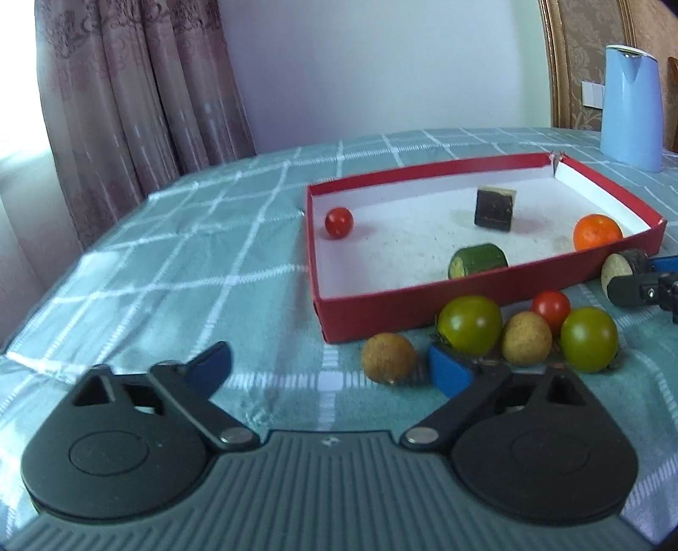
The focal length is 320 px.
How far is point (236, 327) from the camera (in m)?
0.212
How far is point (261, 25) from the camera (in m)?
1.001
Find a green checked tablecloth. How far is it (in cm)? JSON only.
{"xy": [190, 254], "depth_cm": 32.2}
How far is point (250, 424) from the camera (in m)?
0.145
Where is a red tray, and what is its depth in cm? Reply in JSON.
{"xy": [423, 305], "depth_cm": 17.0}
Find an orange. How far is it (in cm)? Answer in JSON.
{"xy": [598, 232], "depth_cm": 17.6}
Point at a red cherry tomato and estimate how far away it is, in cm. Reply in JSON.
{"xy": [339, 223], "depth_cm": 28.0}
